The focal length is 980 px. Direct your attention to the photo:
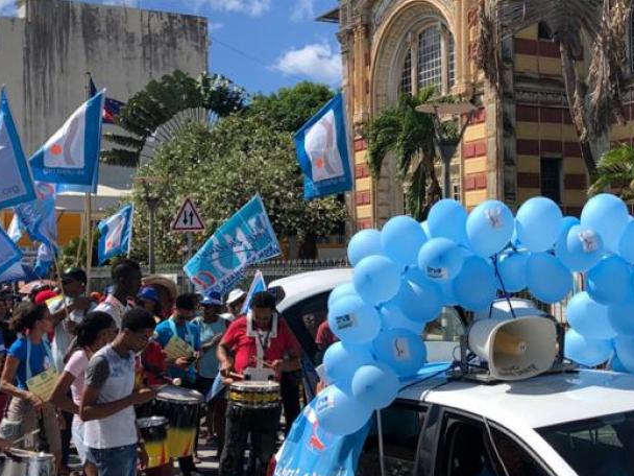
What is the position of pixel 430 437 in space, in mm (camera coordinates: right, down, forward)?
(488, 859, 4204)

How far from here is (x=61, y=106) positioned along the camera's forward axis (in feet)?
182

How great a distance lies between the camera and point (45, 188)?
17.6m

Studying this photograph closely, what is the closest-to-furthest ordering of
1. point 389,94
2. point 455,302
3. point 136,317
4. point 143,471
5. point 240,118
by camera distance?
1. point 455,302
2. point 136,317
3. point 143,471
4. point 389,94
5. point 240,118

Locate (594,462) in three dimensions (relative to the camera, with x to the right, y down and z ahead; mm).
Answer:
(1064, 860, 3714)

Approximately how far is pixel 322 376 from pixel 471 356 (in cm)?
76

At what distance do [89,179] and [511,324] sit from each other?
9.81m

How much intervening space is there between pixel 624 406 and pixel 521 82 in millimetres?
22079

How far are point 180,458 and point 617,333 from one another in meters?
5.10

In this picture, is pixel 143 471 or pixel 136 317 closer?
pixel 136 317

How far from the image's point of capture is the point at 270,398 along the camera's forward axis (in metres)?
7.78

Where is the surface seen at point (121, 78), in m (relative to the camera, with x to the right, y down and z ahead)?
(-11.21, -9.14, 56.58)

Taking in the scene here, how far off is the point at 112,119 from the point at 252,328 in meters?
29.2

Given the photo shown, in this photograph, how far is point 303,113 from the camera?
42691 millimetres

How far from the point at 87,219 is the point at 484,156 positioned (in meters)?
14.2

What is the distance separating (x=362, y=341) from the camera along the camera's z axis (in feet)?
15.3

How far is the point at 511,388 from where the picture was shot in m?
4.29

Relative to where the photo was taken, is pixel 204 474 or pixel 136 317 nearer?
pixel 136 317

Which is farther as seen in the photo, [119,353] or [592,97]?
[592,97]

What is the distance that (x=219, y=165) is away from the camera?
31043mm

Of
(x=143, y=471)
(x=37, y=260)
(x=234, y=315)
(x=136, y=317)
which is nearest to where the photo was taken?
(x=136, y=317)

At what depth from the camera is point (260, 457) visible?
25.9 ft

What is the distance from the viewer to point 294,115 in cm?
4252
